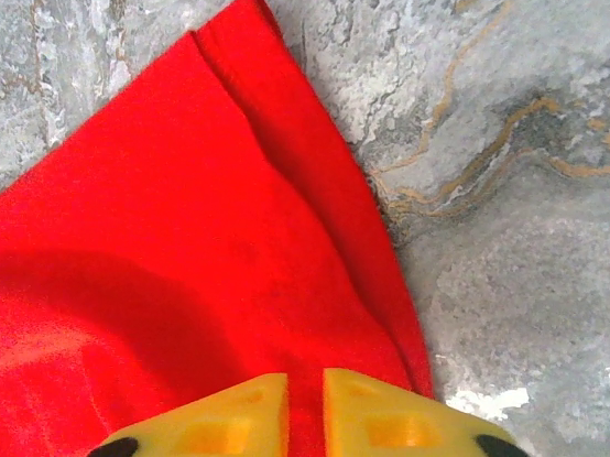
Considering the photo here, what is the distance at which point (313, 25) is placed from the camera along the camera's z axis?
0.338 feet

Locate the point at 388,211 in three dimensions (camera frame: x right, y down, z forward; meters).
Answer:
(0.020, -0.004, 0.105)

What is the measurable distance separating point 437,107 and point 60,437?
0.174m

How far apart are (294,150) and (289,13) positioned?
3.3 cm

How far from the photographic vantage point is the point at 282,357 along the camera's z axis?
0.386 ft

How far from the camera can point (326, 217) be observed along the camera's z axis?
0.107m

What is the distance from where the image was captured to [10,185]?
0.505 feet

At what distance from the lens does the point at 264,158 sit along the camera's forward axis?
0.108m

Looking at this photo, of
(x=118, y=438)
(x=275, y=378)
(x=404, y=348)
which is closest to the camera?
(x=118, y=438)

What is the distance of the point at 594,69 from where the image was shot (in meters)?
0.084

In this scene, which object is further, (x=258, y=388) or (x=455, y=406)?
(x=455, y=406)

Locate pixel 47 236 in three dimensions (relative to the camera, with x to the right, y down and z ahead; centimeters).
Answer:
(-8.3, 0.2, 13.8)

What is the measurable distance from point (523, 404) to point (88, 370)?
0.423 feet

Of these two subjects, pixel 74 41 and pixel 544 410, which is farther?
pixel 74 41

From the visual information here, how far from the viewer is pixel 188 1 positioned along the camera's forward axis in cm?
11.4

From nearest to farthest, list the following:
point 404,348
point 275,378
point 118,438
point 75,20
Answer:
point 118,438 → point 275,378 → point 404,348 → point 75,20

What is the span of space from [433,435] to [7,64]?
167 millimetres

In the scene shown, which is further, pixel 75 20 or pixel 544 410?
pixel 75 20

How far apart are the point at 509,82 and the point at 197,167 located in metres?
0.077

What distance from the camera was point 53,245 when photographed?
0.452 feet

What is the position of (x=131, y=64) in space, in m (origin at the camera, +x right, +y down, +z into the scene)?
(-0.051, -0.048, 0.124)

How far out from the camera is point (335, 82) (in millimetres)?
104
